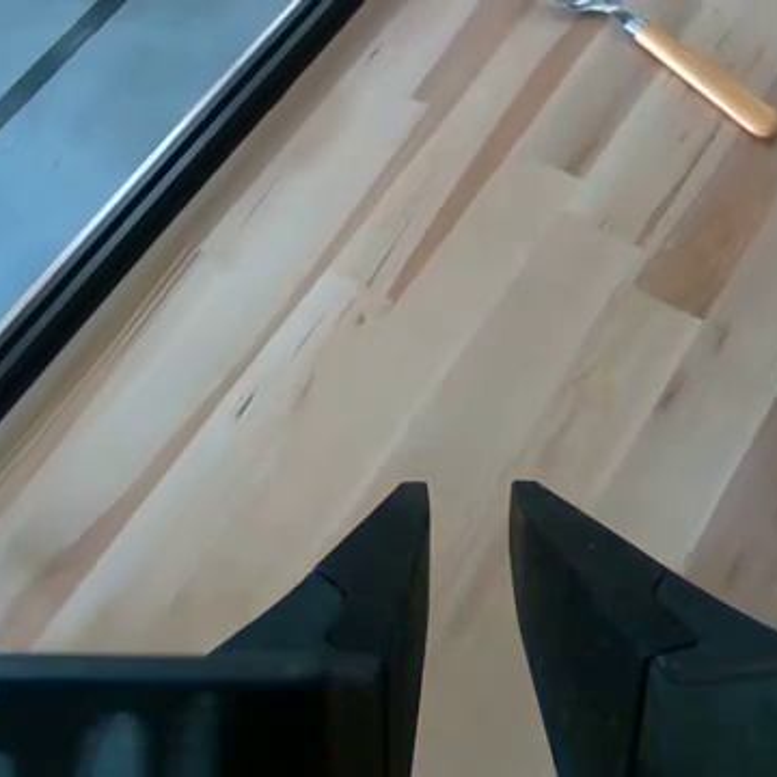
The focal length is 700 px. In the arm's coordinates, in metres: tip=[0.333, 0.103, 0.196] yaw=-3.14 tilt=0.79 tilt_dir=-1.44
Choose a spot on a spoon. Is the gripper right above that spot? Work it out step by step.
Spoon: at (693, 65)
Spot straight below the gripper: (502, 641)
Gap right in the picture ≈ 0.121 m
Gap up in the picture ≈ 0.299 m
Picture right, in the arm's axes = (cos(yaw), sin(yaw)) = (cos(-3.14), sin(-3.14)) = (-1.000, -0.002)
Picture up, in the arm's axes = (-sin(yaw), cos(yaw)) = (0.002, -1.000)
Move = gap right × picture right + gap up × picture up = 0.121 × (-1.000, -0.002) + 0.299 × (0.002, -1.000) = (-0.120, -0.299) m
Goal = tip + move = (0.333, 0.103) + (-0.120, -0.299) = (0.213, -0.196) m
Length of the move = √((-0.120)² + (-0.299)²) = 0.322 m
Lined up (within 0.02 m)? 0.322 ≥ 0.02, so no
